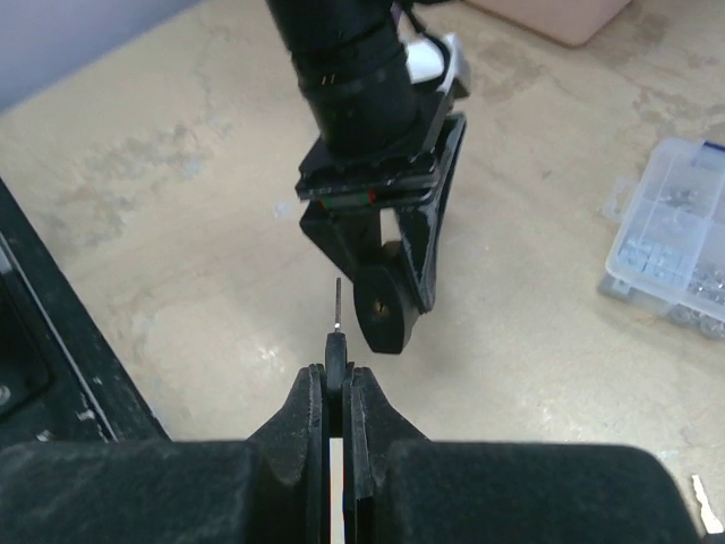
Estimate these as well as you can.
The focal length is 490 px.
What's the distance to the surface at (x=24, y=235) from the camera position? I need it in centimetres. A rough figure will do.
44 centimetres
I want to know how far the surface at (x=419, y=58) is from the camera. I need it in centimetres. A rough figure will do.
31 centimetres
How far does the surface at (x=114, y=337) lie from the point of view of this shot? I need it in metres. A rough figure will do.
0.38 metres
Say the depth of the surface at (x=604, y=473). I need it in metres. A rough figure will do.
0.03 metres
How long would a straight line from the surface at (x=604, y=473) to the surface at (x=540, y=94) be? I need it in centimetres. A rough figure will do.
51 centimetres
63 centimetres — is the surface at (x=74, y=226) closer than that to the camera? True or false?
True
